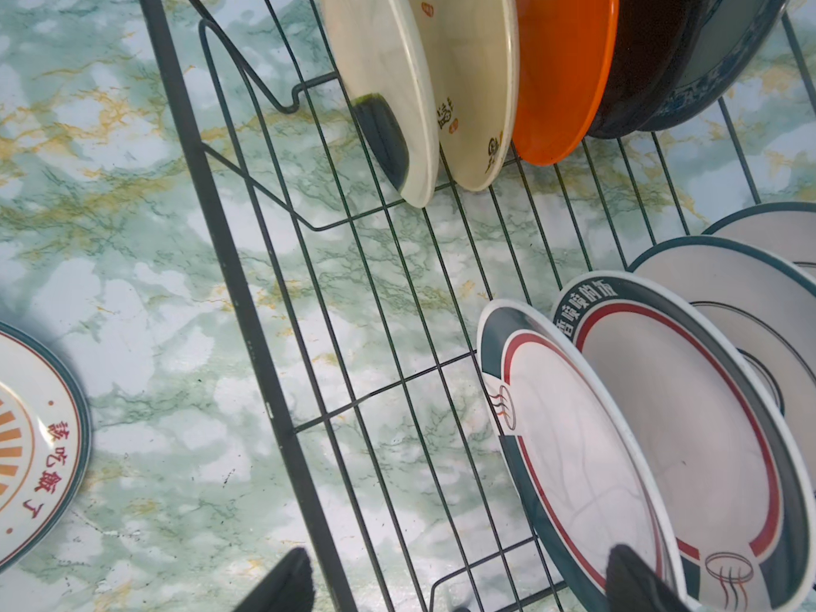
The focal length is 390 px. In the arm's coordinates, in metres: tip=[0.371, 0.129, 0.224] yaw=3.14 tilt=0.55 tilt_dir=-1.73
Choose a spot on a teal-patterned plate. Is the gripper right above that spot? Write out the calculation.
Teal-patterned plate: at (716, 67)
Going straight down, the gripper lands at: (425, 440)
Error right in the image ≈ 0.161 m
Error up in the image ≈ 0.210 m
Image right, in the arm's axes = (cos(yaw), sin(yaw)) = (cos(3.14), sin(3.14)) = (-1.000, 0.002)
Image up, in the arm's axes = (-sin(yaw), cos(yaw)) = (-0.002, -1.000)
Move = error right × image right + error up × image up = 0.161 × (-1.000, 0.002) + 0.210 × (-0.002, -1.000) = (-0.161, -0.210) m
Target = tip + move = (0.371, 0.129) + (-0.161, -0.210) = (0.210, -0.081) m
Length of the move = √((-0.161)² + (-0.210)²) = 0.265 m
Lined up (within 0.02 m)? 0.265 ≥ 0.02, so no
